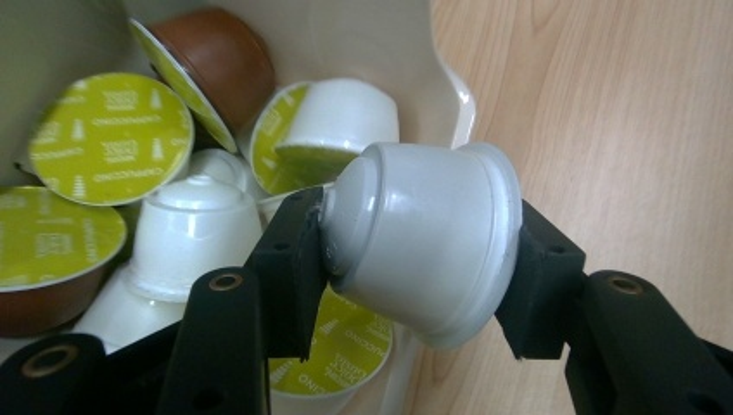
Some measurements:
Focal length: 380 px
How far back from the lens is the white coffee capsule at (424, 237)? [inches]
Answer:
Approx. 3 inches
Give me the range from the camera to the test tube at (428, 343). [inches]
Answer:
Not visible
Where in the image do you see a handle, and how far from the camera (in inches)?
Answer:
Can't see any handle
